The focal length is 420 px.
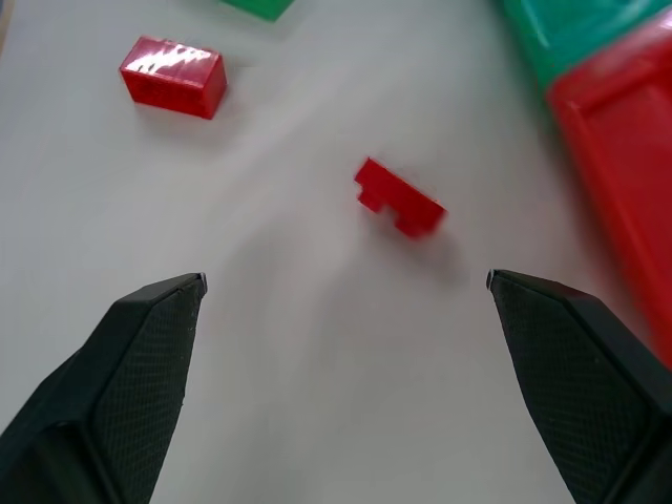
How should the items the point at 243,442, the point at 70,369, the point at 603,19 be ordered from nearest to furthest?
1. the point at 70,369
2. the point at 243,442
3. the point at 603,19

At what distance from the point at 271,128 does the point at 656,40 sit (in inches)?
4.97

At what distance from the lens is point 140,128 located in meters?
0.156

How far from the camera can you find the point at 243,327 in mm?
124

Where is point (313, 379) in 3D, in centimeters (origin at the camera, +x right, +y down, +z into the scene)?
(-0.5, 3.7, 12.1)

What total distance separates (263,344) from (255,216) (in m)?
0.045

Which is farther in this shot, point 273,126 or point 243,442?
point 273,126

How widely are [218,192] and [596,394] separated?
124 millimetres

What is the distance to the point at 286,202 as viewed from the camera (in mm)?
147

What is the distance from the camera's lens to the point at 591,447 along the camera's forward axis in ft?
0.214

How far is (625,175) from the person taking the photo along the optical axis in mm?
123

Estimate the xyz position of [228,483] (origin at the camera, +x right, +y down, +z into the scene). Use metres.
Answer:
(-0.024, 0.056, 0.098)

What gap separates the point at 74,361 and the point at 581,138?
5.80 inches

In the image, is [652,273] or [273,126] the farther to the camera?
[273,126]

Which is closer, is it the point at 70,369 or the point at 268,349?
the point at 70,369

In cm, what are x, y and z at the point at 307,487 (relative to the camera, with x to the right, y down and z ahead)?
(-0.6, 6.0, 10.4)

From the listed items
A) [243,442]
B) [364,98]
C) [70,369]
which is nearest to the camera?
[70,369]

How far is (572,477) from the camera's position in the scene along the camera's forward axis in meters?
0.070

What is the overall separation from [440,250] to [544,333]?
2.60 inches

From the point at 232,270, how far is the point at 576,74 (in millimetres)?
129

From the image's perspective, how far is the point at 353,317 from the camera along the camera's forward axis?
13.1 centimetres

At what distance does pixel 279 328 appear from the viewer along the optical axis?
0.127 m

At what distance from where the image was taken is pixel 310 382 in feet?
0.393
